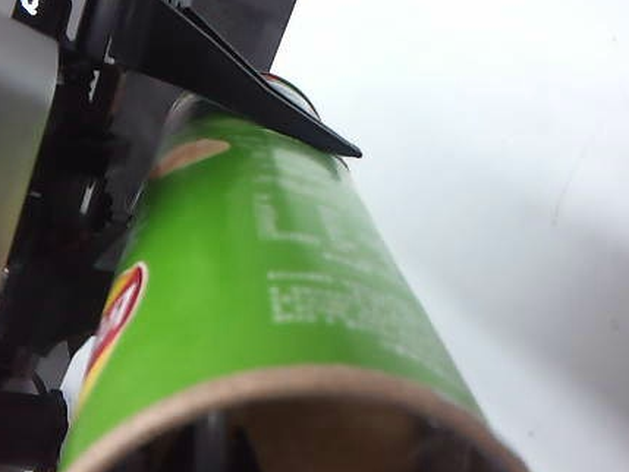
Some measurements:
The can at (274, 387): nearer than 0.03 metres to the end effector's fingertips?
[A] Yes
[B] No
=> [A] Yes
